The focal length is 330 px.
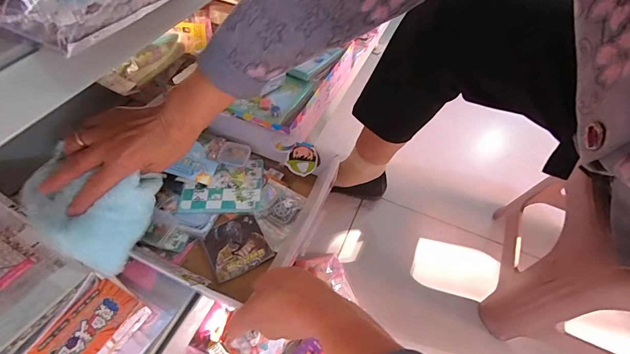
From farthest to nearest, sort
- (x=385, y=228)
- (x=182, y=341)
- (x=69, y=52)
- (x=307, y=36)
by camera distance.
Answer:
1. (x=385, y=228)
2. (x=182, y=341)
3. (x=307, y=36)
4. (x=69, y=52)

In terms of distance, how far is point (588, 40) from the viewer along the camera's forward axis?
244 mm

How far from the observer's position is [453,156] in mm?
812

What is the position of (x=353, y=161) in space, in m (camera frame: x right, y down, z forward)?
(0.079, -0.032, 0.663)

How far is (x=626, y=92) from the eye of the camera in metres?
0.21

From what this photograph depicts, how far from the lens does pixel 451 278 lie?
2.020ft

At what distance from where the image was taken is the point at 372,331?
0.785 ft

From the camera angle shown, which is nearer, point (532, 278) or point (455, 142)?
point (532, 278)

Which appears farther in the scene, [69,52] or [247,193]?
[247,193]

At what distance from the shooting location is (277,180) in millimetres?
523

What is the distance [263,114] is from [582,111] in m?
0.42

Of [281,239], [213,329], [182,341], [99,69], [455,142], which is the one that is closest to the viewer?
[99,69]

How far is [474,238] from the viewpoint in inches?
26.70

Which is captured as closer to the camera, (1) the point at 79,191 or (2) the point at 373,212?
(1) the point at 79,191

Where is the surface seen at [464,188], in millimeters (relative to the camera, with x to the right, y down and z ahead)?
(352, 26, 769)

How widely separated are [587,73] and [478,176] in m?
0.56

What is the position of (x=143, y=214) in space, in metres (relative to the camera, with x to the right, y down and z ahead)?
(-0.198, 0.044, 0.377)

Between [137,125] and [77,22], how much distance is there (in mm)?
195

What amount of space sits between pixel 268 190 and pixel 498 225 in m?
0.50

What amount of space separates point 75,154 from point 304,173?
0.29m

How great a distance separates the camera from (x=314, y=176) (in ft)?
1.74

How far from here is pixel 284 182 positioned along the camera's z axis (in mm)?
523

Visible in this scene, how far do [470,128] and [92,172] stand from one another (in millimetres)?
808
